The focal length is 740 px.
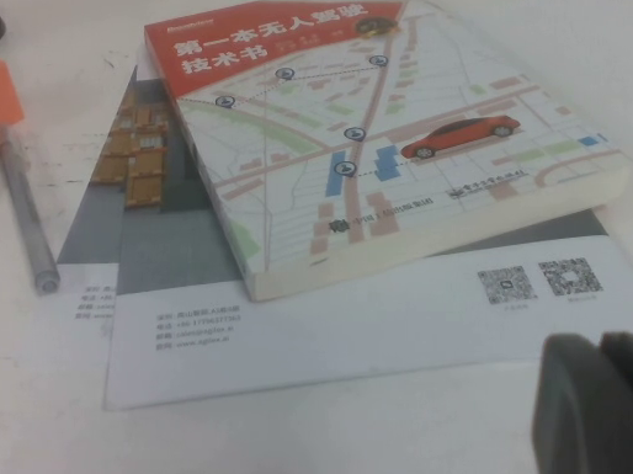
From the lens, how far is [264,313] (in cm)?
30.5

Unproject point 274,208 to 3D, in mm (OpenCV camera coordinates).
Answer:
(-19, -13, 329)

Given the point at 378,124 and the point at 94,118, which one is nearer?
the point at 378,124

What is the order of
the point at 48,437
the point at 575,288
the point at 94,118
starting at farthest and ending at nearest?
the point at 94,118
the point at 575,288
the point at 48,437

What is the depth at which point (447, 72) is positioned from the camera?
1.349 feet

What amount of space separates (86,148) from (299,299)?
172mm

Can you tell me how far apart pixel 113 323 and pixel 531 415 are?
0.548ft

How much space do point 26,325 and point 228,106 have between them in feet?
0.52

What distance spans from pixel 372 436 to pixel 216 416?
0.06 metres

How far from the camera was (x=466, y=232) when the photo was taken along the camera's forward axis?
32.4cm

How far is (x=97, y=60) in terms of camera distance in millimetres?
488

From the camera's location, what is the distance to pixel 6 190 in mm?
384

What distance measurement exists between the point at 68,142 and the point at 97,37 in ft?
0.43

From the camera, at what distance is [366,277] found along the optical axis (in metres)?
0.32

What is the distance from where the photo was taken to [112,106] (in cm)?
44.2

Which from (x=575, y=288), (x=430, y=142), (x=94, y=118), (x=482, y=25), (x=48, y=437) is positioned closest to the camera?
(x=48, y=437)

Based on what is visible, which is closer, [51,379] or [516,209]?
[51,379]

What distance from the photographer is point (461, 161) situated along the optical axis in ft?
1.14

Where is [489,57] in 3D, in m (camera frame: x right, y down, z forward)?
(0.096, -0.100, 0.420)

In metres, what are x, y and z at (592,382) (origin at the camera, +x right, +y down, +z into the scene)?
(0.034, 0.018, 0.093)

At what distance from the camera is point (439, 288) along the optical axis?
0.31m

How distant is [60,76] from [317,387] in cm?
30.1

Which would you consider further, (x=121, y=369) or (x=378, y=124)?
(x=378, y=124)
